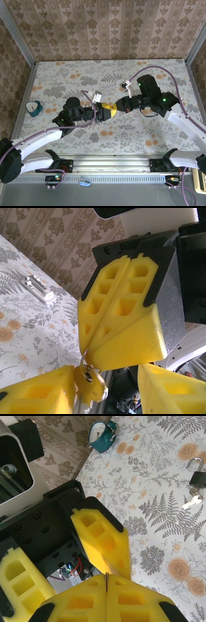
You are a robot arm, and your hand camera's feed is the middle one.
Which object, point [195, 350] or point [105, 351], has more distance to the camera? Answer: point [195, 350]
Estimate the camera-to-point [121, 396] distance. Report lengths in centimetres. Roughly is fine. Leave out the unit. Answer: 44
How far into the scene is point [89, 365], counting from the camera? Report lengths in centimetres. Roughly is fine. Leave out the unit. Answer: 8
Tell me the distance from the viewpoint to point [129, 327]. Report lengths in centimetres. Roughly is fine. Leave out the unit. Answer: 7
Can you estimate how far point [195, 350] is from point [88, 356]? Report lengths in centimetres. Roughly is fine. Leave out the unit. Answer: 36
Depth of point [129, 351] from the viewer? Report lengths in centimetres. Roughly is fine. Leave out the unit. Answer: 8
